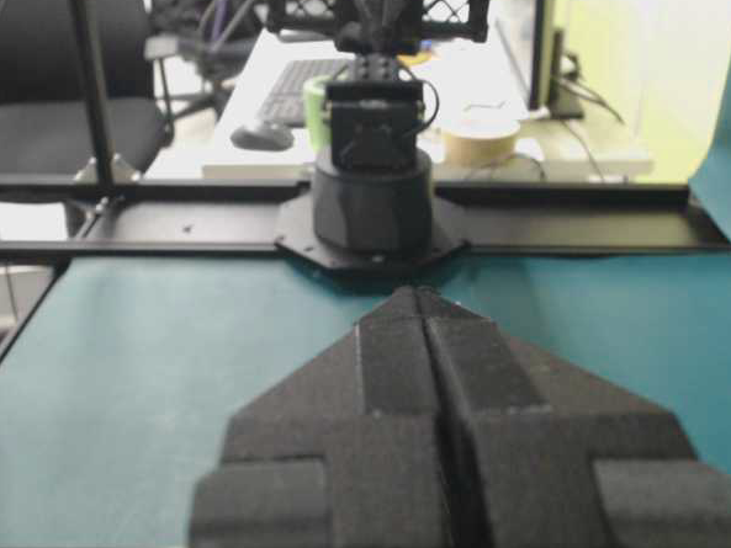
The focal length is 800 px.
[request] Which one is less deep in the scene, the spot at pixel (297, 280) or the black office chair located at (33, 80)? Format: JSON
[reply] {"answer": "spot at pixel (297, 280)"}
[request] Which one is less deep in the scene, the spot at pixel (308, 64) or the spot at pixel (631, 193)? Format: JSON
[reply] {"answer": "spot at pixel (631, 193)"}
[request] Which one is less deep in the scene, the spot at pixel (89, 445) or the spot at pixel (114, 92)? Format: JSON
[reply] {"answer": "spot at pixel (89, 445)"}
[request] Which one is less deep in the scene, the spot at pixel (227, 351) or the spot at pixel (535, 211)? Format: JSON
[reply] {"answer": "spot at pixel (227, 351)"}
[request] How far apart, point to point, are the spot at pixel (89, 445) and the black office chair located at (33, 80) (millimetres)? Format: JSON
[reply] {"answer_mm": 1670}
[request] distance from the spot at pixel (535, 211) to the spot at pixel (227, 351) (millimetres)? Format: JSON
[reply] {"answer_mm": 356}
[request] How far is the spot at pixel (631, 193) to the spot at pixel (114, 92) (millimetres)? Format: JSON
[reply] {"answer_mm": 1461}
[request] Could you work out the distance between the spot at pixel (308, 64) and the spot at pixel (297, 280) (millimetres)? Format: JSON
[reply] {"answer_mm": 770}
